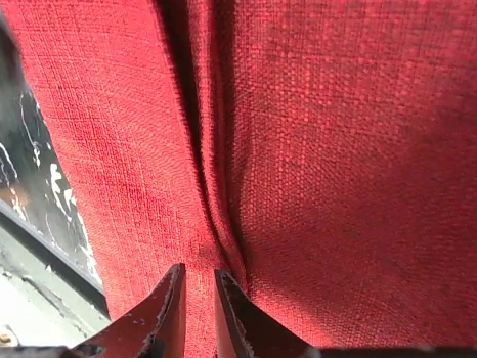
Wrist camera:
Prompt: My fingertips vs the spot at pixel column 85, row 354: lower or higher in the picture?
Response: Higher.

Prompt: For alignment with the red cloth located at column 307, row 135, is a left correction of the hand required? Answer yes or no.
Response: No.

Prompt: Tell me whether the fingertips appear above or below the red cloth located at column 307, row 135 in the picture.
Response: Below.

